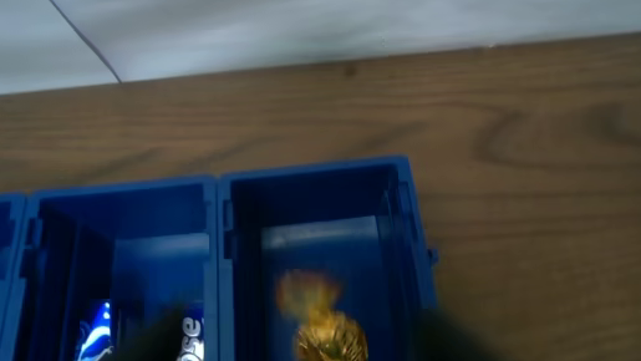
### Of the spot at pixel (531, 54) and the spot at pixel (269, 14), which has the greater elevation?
the spot at pixel (269, 14)

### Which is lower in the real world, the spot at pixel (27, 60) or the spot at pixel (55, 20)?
the spot at pixel (27, 60)

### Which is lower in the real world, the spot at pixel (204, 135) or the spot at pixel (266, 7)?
the spot at pixel (204, 135)

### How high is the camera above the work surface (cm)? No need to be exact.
27 centimetres

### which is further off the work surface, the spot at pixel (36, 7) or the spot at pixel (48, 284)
the spot at pixel (36, 7)

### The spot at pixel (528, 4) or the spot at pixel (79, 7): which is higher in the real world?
the spot at pixel (79, 7)

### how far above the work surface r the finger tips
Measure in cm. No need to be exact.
17 centimetres

